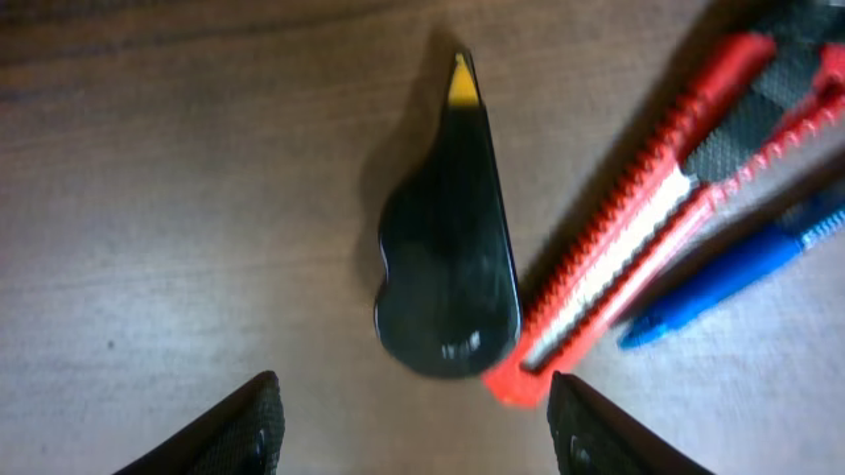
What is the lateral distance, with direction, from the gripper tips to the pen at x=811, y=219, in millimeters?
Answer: Around 110 millimeters to the right.
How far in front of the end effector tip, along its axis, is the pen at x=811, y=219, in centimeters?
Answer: 4.0 centimeters forward.
